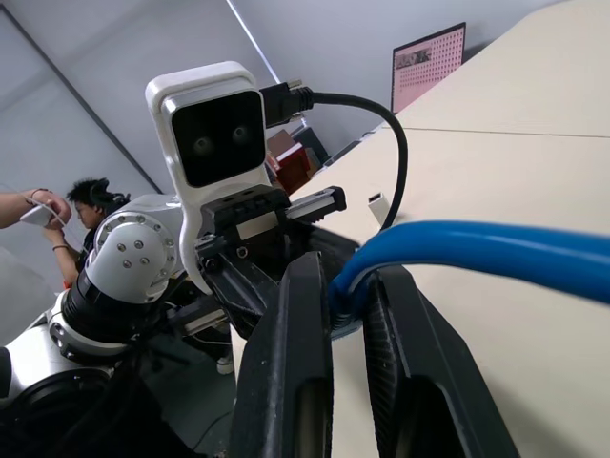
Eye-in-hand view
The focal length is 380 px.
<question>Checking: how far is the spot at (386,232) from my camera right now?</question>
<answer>6 centimeters.</answer>
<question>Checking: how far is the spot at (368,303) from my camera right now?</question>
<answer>8 centimeters.</answer>
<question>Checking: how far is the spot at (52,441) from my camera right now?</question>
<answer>24 centimeters.</answer>
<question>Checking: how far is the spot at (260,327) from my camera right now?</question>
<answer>7 centimeters.</answer>
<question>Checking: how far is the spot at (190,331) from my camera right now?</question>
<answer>22 centimeters.</answer>
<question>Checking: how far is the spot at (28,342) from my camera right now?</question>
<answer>27 centimeters.</answer>
